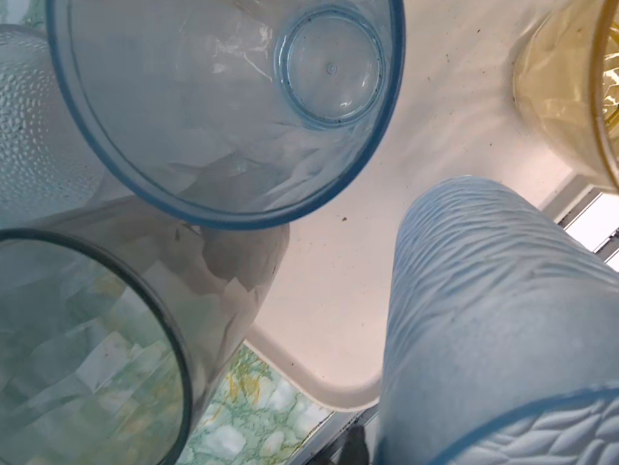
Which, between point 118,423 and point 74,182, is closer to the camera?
point 118,423

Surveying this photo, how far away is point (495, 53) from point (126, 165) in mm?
180

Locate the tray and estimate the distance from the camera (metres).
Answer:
(333, 325), 0.269 metres

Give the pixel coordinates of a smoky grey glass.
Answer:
(56, 370)

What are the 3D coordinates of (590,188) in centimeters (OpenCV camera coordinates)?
(15.2, -2.2, 20.9)

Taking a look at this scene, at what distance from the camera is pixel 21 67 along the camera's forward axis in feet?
0.58

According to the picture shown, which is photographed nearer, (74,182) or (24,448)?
(24,448)

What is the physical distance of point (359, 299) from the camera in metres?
0.26

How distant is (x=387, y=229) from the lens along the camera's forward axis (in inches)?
9.58

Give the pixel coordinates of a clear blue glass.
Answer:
(223, 41)

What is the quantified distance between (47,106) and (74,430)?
11.1 centimetres

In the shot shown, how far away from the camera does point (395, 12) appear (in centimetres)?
8.8

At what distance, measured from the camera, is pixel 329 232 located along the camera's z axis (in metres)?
0.25

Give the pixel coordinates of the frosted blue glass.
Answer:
(567,376)

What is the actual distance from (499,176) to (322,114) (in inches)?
4.01

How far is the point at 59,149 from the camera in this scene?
0.18 meters

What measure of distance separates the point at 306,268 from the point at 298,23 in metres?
0.13

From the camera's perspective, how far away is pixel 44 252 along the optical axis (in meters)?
0.13

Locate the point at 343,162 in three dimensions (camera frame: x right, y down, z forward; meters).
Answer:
(0.009, -0.016, 0.103)

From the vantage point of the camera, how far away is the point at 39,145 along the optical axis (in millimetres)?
186
